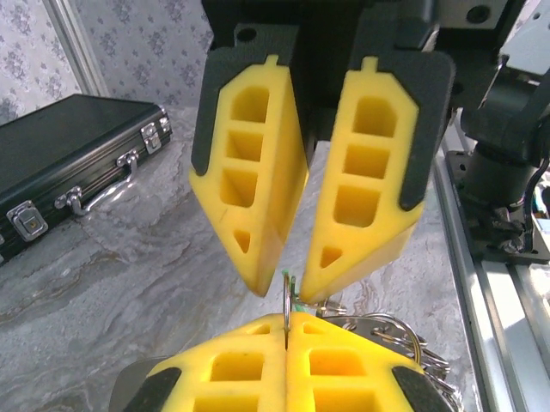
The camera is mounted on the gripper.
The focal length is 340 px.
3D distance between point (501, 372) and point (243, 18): 11.5 inches
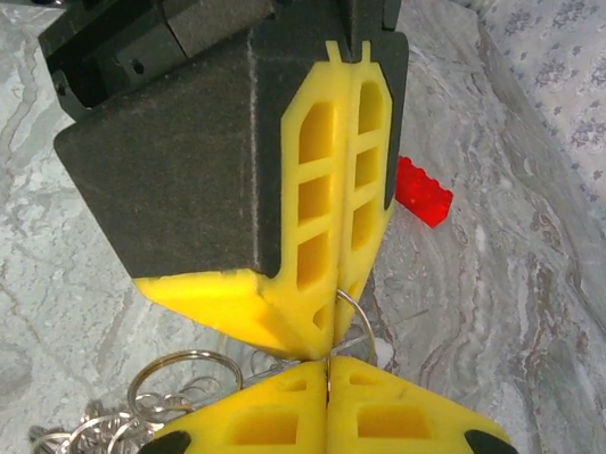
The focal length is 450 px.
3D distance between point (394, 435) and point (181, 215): 2.0 inches
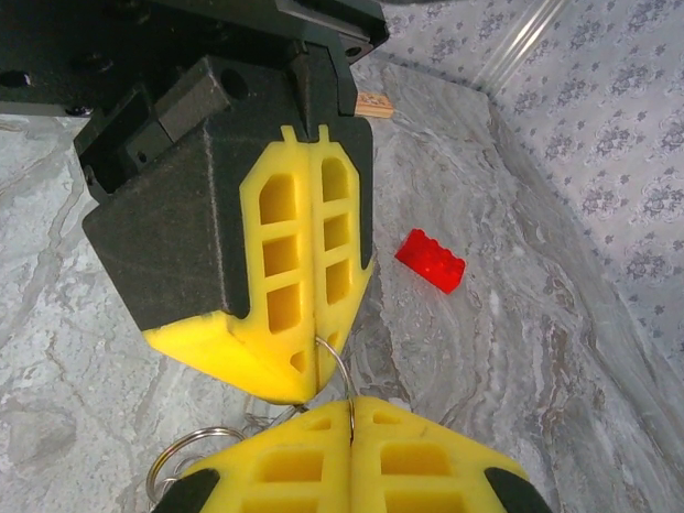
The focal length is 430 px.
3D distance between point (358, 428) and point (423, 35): 29.9 inches
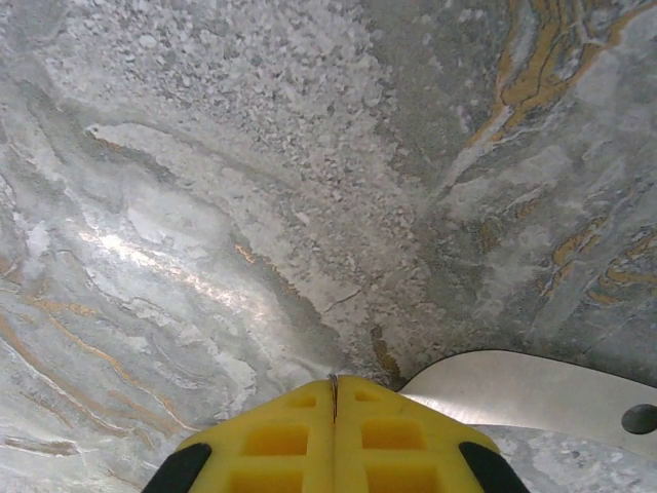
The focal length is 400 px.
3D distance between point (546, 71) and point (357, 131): 1.5 inches
